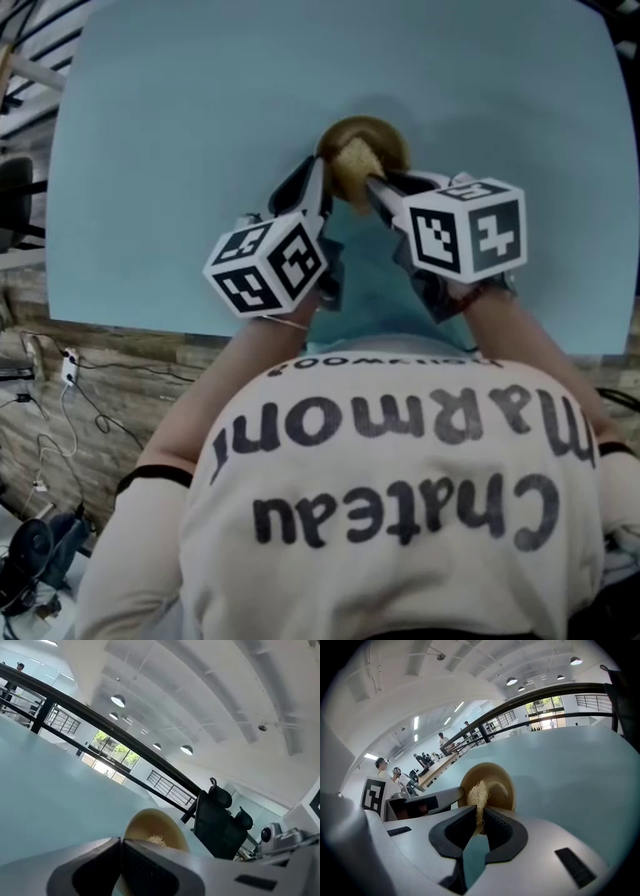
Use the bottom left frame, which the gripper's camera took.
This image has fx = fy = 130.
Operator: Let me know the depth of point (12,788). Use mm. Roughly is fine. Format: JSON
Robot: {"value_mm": 117}
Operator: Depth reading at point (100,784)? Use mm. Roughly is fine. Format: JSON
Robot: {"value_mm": 434}
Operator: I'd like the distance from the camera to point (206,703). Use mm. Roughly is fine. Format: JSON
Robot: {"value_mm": 3928}
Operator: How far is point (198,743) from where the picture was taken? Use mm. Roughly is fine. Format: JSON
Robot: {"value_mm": 5858}
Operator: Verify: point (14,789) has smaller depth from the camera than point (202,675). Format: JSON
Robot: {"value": true}
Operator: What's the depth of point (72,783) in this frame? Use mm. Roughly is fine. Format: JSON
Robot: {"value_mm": 291}
